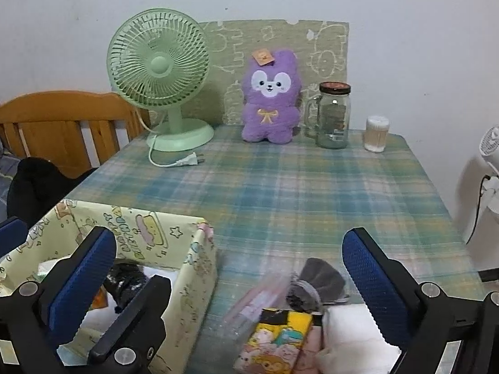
If a camera held a short fixed distance away must tile images to capture a whole object, which of the colourful cartoon packet at 269,355 or the purple plush toy would need fewer tiles?
1) the purple plush toy 2) the colourful cartoon packet
2
If only a small patch of counter is free, is the colourful cartoon packet at 269,355 the worse one to put there rather than the purple plush toy?
1) yes 2) no
2
Suppose you skip the purple plush toy except when it is farther from the camera than the colourful cartoon packet at 269,355. Do you skip the purple plush toy?
1) no 2) yes
1
If the white cloth at 355,353 were pushed directly away from the centre of the photo, which way would it move in the image, right or left?
1) right 2) left
1
If the camera may only move in a straight line, which of the colourful cartoon packet at 269,355 or the purple plush toy is the longer trip to bump?
1) the colourful cartoon packet 2) the purple plush toy
2
